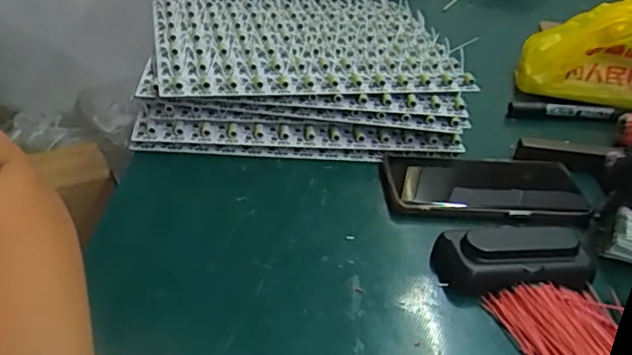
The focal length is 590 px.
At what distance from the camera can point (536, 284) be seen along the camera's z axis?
39.4 cm

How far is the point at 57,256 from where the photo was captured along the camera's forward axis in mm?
291

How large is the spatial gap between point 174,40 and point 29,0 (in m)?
1.129

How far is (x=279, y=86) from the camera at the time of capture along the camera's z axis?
1.678ft

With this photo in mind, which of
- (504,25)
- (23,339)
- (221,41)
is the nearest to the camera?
(23,339)

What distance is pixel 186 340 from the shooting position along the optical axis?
343 millimetres

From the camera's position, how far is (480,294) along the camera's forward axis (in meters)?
0.392

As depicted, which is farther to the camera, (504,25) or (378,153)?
(504,25)

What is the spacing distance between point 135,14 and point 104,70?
17.2cm

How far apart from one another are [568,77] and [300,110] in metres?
0.307

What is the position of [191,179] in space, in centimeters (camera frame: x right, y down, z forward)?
(-10.1, 0.2, 48.1)

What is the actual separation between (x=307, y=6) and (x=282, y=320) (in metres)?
0.438

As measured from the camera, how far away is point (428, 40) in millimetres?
628

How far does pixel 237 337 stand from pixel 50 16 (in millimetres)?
1396

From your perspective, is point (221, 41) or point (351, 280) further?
point (221, 41)

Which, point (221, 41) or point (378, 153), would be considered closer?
point (378, 153)

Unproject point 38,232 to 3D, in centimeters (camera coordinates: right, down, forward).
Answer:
(-13.8, 2.7, 29.2)

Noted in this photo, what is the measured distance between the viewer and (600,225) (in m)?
0.460

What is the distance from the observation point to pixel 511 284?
1.286 feet

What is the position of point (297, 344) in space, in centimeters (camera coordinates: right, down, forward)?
(-1.1, 9.9, 34.9)

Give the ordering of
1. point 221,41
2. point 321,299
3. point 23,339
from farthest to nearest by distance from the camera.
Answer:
1. point 221,41
2. point 321,299
3. point 23,339

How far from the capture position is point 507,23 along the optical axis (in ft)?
3.651
